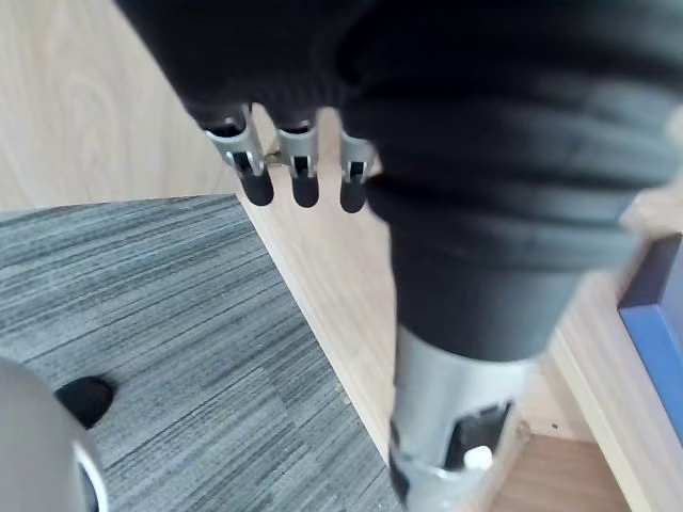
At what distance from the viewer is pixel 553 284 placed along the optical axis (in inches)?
2.16

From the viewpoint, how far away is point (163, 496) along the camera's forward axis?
441 millimetres

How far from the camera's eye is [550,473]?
610 mm

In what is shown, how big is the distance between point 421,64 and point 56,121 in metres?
0.348

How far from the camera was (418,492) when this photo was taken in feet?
0.288

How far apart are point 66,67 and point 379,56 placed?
286mm

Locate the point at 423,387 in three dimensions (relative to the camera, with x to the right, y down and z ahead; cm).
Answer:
(1.5, 2.5, 6.6)

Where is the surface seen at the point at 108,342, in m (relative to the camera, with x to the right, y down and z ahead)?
(-0.343, 0.112, 0.458)

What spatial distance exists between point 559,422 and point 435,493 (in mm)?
749

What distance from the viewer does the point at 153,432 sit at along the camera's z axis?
457mm

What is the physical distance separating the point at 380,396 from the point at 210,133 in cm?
56.4

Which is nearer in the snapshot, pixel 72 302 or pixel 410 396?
pixel 410 396

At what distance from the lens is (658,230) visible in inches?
16.85

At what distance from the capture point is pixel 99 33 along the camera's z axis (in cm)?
20.3

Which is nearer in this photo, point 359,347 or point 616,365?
point 616,365

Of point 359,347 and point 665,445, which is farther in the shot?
point 359,347

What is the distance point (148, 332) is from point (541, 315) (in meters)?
0.552

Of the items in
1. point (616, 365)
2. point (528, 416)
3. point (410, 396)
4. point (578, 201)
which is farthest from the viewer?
point (528, 416)

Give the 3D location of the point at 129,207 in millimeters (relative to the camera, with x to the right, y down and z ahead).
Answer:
(-350, -92, 514)

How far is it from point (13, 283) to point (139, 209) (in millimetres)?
185

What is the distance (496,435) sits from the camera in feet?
0.251

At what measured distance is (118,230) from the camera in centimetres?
49.9

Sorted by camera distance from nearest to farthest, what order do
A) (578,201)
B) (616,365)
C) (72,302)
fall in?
(578,201) → (616,365) → (72,302)
